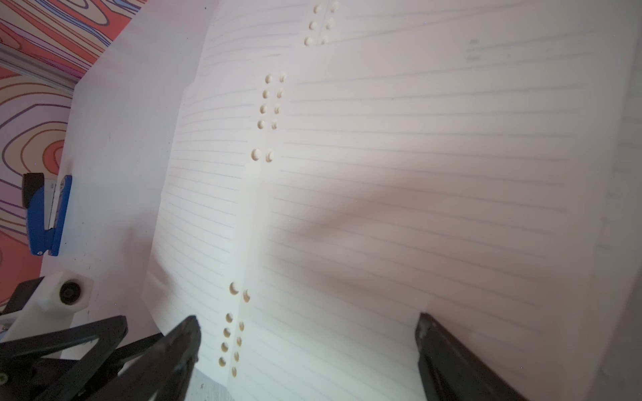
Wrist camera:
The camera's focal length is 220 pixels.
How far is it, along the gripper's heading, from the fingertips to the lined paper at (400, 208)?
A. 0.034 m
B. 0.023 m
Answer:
A. 0.034 m
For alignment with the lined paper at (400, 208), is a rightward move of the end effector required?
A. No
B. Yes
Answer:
B. Yes
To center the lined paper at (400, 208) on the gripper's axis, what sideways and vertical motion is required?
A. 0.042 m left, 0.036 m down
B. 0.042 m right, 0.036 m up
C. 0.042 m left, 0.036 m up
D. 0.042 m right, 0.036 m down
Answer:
B. 0.042 m right, 0.036 m up
